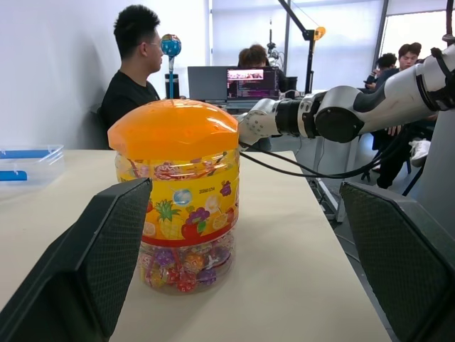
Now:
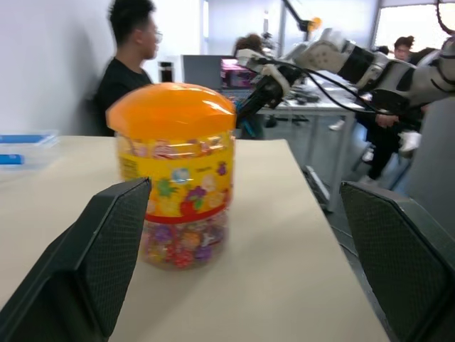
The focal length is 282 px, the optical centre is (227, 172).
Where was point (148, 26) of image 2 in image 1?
[153, 39]
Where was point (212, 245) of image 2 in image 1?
[217, 267]
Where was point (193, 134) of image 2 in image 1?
[195, 154]
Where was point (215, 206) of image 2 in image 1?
[219, 227]
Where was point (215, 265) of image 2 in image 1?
[220, 288]
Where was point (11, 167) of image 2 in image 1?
[13, 184]
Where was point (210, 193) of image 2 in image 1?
[213, 214]
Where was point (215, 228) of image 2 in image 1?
[220, 249]
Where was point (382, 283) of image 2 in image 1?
on the gripper
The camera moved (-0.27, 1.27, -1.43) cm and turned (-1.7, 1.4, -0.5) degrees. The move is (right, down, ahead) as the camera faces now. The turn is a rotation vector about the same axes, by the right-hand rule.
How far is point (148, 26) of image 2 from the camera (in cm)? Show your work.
Same point in image 1: (153, 39)
Lens distortion: small
With the camera's turn undone = (153, 39) rotated by (1.7, -1.4, 0.5) degrees = (146, 27)
Disparity in x = 146 - 148 = -2 px, too small to triangulate
Depth ≈ 111.6 cm
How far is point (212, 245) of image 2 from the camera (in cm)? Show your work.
Same point in image 1: (217, 267)
Lens distortion: small
With the camera's turn undone = (217, 267) rotated by (1.7, -1.4, 0.5) degrees = (209, 258)
Disparity in y = 258 - 245 = 13 px
Pixels from centre = 258 - 172 = 86 px
Depth = (focal length · move down - pixels from centre · move ahead) / disparity = (282 · 1.27 - 86 · (-1.43)) / 13 = (358.14 - (-122.98)) / 13 = 481.12 / 13 = 37.0 cm
